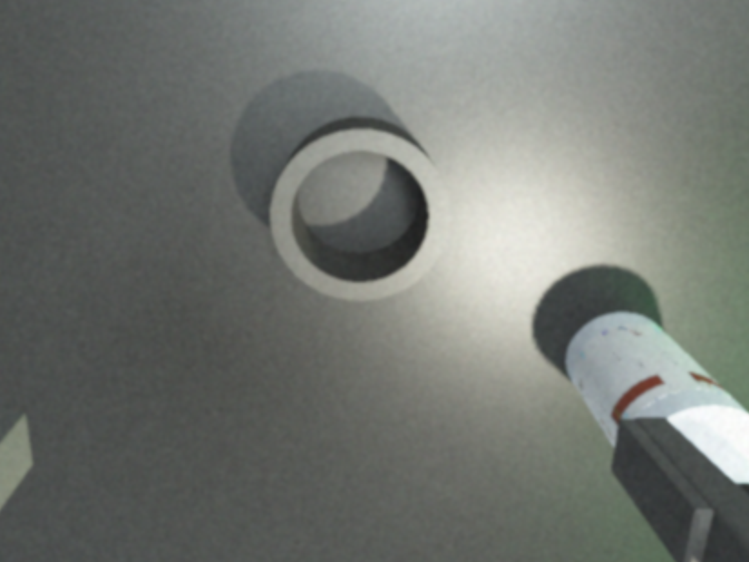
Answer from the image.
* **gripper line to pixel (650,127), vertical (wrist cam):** 21 mm up.
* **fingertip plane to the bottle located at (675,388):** 194 mm.
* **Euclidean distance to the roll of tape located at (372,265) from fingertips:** 268 mm.
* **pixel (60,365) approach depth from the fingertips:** 297 mm.
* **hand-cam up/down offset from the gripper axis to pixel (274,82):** 46 mm up.
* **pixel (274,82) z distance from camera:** 352 mm.
